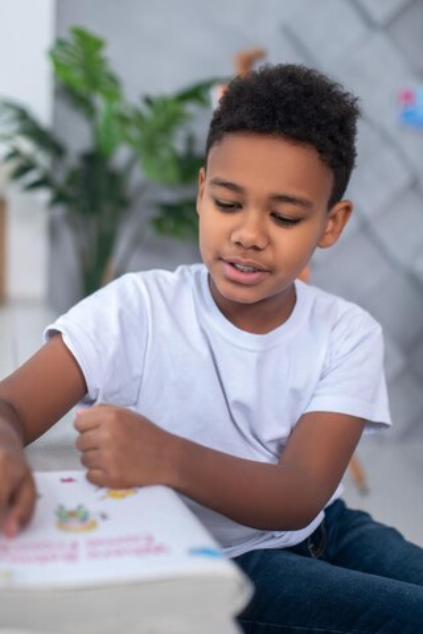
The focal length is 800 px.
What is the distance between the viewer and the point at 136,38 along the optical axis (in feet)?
8.92

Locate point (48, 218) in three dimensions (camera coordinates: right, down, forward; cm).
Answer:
(-53, -32, 261)

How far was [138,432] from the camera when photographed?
623 millimetres

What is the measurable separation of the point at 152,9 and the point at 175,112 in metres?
0.56

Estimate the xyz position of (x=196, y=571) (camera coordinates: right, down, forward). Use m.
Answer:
(-0.01, 0.14, 0.43)

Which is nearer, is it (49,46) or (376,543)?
(376,543)

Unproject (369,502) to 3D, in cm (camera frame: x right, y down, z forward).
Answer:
(49, 57, 248)

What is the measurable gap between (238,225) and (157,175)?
161 cm

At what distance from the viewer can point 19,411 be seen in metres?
0.74

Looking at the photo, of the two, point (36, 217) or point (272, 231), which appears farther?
point (36, 217)

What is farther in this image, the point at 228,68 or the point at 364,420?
the point at 228,68

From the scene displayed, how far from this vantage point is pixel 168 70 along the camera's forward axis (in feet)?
9.02

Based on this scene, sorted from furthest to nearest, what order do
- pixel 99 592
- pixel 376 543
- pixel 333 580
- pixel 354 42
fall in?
1. pixel 354 42
2. pixel 376 543
3. pixel 333 580
4. pixel 99 592

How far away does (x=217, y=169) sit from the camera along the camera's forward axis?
877 mm

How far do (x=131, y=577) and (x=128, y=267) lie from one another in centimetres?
245

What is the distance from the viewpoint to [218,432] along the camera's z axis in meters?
0.87

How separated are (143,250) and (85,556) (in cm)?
242

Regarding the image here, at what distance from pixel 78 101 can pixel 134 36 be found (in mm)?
360

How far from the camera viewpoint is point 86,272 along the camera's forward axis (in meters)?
2.58

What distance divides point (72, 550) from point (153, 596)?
6cm

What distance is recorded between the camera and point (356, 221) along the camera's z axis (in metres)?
3.00

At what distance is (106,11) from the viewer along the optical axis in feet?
8.80

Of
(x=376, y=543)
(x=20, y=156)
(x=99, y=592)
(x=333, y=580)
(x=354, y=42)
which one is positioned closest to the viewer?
(x=99, y=592)
